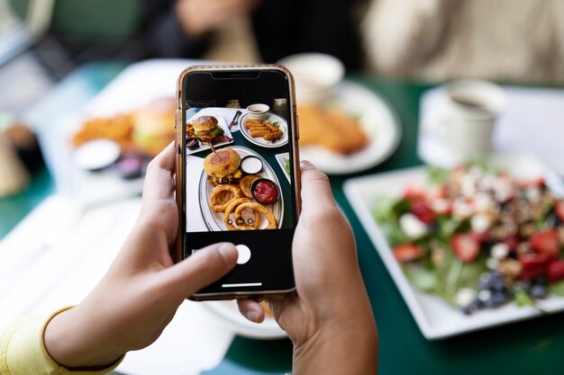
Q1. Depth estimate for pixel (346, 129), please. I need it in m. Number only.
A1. 1.05

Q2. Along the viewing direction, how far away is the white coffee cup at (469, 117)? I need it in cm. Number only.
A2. 98

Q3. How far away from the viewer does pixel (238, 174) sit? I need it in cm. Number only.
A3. 64

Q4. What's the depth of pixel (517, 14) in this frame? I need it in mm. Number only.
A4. 1180

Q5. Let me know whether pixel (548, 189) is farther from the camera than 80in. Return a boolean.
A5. False

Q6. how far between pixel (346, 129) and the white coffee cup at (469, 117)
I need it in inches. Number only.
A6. 7

